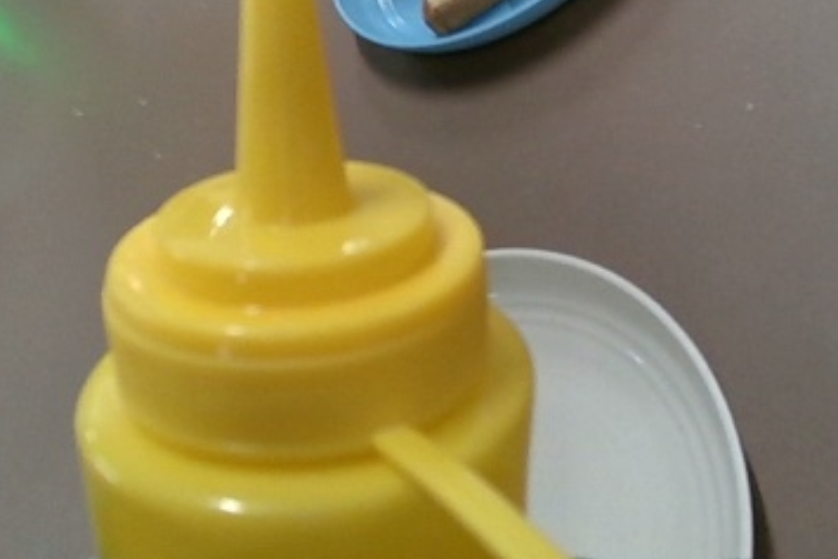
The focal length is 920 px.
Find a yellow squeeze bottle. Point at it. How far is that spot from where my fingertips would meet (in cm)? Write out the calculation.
Where the fingertips would meet: at (370, 516), depth ~ 16.4 cm
Yellow squeeze bottle: at (296, 508), depth ~ 8.2 cm
Forward = object depth - fingertip depth = 8.2 - 16.4 = -8.2 cm
Right of the fingertips ~ -0.1 cm
Down from the fingertips ~ -3.0 cm
Distance = sqrt(forward**2 + right**2 + down**2) = sqrt((-8.2)**2 + (-0.1)**2 + (-3.0)**2) = 8.7 cm
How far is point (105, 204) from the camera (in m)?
0.581
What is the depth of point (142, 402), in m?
0.089
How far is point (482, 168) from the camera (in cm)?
40.8
